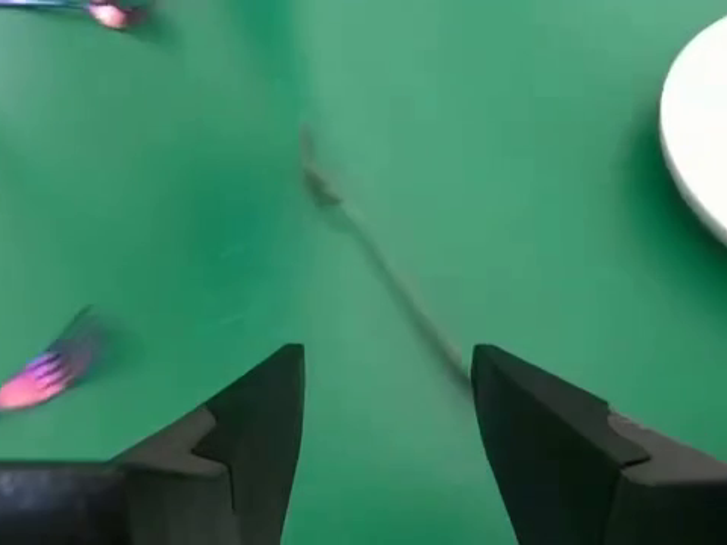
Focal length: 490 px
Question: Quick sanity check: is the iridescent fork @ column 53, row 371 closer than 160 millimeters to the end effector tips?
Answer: No.

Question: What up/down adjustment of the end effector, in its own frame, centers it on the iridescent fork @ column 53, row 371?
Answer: 77 millimeters down.

